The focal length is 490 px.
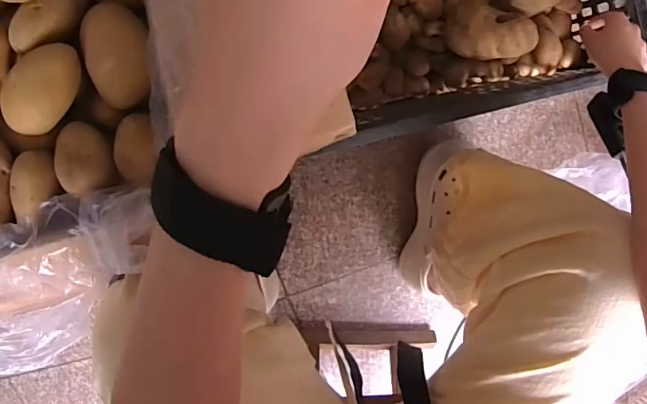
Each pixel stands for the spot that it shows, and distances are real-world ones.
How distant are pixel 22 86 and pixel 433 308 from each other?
0.720 metres

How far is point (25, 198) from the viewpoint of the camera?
0.942ft

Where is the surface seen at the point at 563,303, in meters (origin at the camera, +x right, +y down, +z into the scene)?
(0.181, 0.084, 0.343)

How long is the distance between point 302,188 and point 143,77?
47.7 cm

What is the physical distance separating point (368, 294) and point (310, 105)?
669 millimetres

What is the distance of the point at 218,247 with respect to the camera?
175 mm

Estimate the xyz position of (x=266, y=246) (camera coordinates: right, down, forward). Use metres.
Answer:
(-0.021, 0.016, 0.177)

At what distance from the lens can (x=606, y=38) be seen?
0.406m

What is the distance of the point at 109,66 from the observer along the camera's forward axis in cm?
28.7

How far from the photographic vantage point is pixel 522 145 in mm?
790

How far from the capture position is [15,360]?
33.8 cm

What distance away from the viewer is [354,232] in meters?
0.786

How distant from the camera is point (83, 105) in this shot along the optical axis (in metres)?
0.321

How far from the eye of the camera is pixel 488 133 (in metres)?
0.778

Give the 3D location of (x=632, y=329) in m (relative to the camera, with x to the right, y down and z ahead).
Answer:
(0.230, 0.108, 0.315)

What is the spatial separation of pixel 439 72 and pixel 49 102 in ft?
1.755
